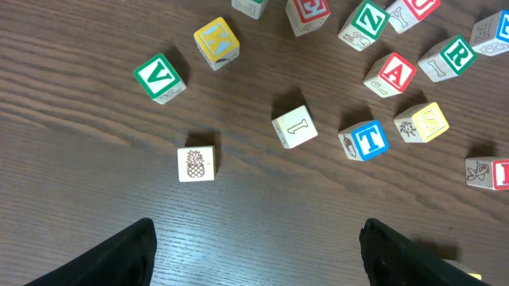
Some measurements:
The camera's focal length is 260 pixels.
[request] What is the separation between the fingertips and the blue-lettered cube seen at (363, 138) (mm)?
[reply] Approximately 178 mm.
[request] What's the left-right and up-down distance between where the gripper is pointing and the green-lettered cube seen at (156, 75) (mm)?
[reply] 84 mm to the left / 28 mm up.
[request] In the wrist camera image, does the gripper need to move up or down to point straight at the yellow-topped cube seen at (216, 40)?
[reply] Up.
[request] How far is the pineapple block seen at (196, 157) displaced sideways from the gripper fingers (mm)?
[reply] 50 mm to the left.
[request] Forward gap along the approach axis between gripper tips and the pineapple block seen at (196, 157) (mm)?
[reply] Approximately 124 mm.
